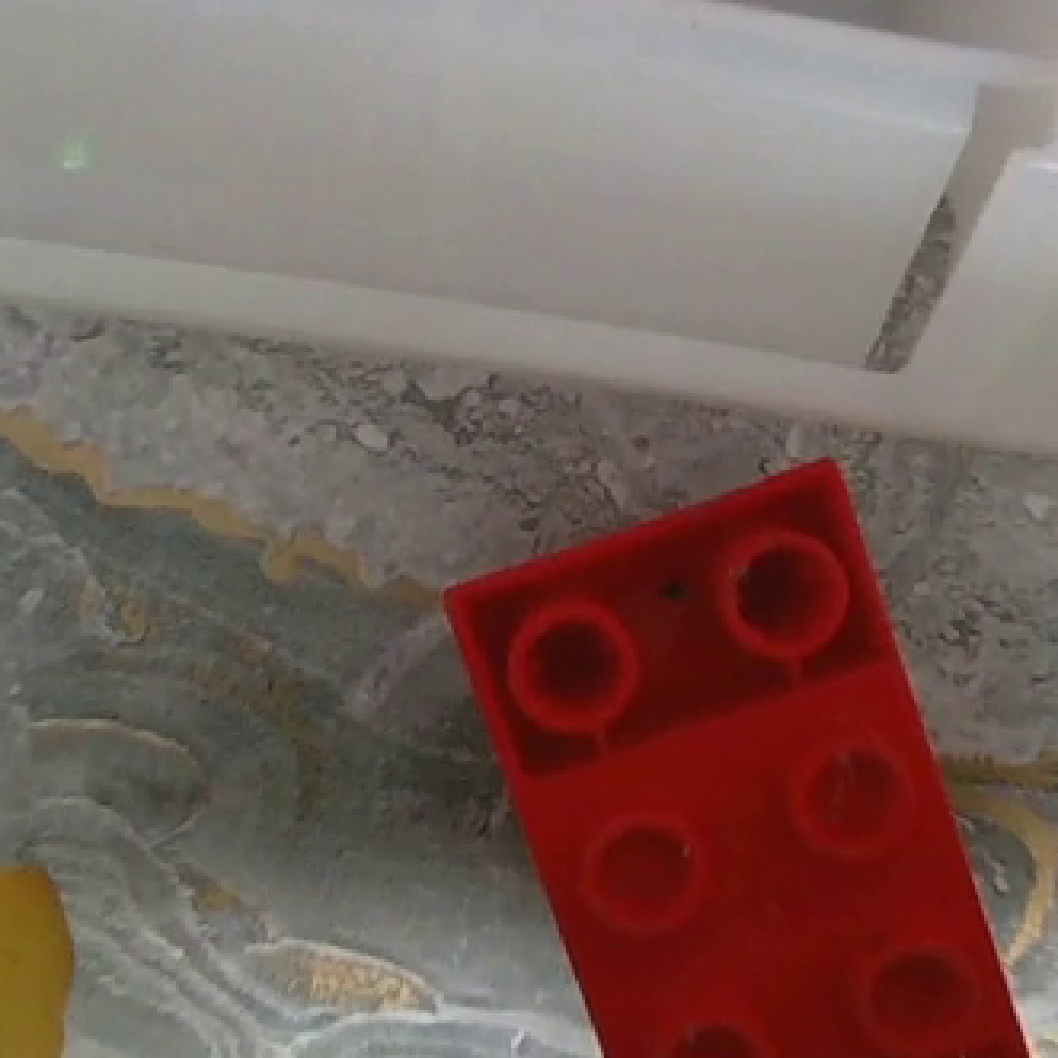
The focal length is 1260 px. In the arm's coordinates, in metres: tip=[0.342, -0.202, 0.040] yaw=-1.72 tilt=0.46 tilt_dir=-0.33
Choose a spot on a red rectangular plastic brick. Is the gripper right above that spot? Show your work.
Red rectangular plastic brick: at (762, 883)
Going straight down, the gripper lands at: (617, 933)
Offset right in the image ≈ 0.011 m
Offset up in the image ≈ 0.003 m
Image right, in the arm's axes = (cos(yaw), sin(yaw)) = (cos(-1.72), sin(-1.72)) = (-0.149, -0.989)
Image up, in the arm's axes = (-sin(yaw), cos(yaw)) = (0.989, -0.149)
Move = offset right × image right + offset up × image up = 0.011 × (-0.149, -0.989) + 0.003 × (0.989, -0.149) = (0.001, -0.011) m
Target = tip + move = (0.342, -0.202) + (0.001, -0.011) = (0.343, -0.213) m
Length of the move = √(0.001² + (-0.011)²) = 0.011 m
Lined up (within 0.02 m)? 0.011 < 0.02, so yes
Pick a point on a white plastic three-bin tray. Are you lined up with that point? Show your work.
White plastic three-bin tray: at (365, 116)
Going straight down, the gripper lands at: (617, 933)
Offset right in the image ≈ -0.016 m
Offset up in the image ≈ 0.054 m
Image right, in the arm's axes = (cos(yaw), sin(yaw)) = (cos(-1.72), sin(-1.72)) = (-0.149, -0.989)
Image up, in the arm's axes = (-sin(yaw), cos(yaw)) = (0.989, -0.149)
Move = offset right × image right + offset up × image up = -0.016 × (-0.149, -0.989) + 0.054 × (0.989, -0.149) = (0.056, 0.008) m
Target = tip + move = (0.342, -0.202) + (0.056, 0.008) = (0.398, -0.194) m
Length of the move = √(0.056² + 0.008²) = 0.057 m
Lined up (within 0.02 m)? 0.057 ≥ 0.02, so no
